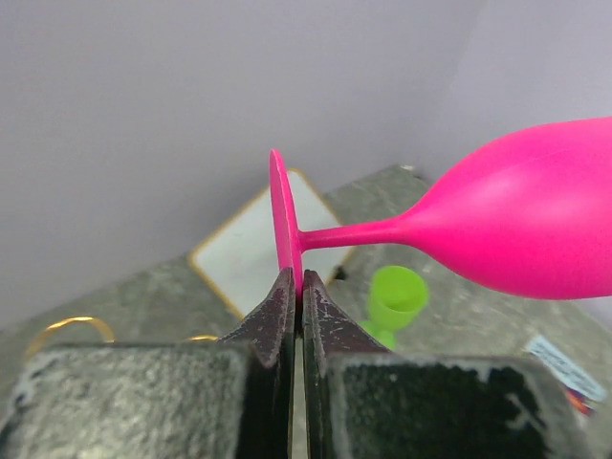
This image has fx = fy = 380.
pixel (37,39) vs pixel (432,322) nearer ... Pixel (37,39).
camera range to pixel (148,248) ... 0.690 m.
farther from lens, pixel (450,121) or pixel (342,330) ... Pixel (450,121).
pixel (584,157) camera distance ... 0.131 m.
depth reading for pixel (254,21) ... 0.518 m.
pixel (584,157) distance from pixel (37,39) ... 0.500 m.
